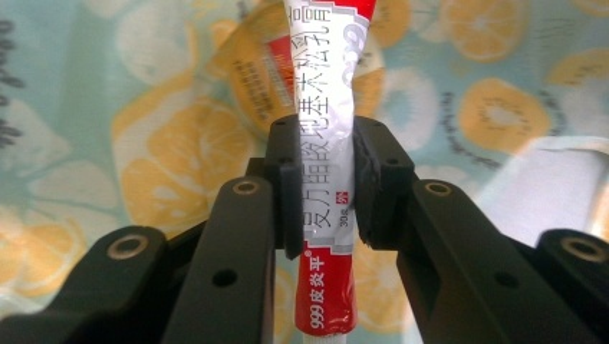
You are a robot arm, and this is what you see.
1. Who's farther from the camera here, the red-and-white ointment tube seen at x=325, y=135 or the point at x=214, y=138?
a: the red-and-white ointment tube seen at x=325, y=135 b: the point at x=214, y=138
b
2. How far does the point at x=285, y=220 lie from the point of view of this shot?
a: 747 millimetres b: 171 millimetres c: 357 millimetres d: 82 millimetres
d
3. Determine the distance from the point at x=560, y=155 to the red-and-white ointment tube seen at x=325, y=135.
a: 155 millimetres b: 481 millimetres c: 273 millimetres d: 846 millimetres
a
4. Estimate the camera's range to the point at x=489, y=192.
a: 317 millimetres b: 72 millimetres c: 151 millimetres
c
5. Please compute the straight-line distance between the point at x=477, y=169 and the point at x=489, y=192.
13 millimetres
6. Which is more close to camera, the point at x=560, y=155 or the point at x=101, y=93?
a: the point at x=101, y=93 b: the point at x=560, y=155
a
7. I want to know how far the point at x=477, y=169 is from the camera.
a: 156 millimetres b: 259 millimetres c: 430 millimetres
a
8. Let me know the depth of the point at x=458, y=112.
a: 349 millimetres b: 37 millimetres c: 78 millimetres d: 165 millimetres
d
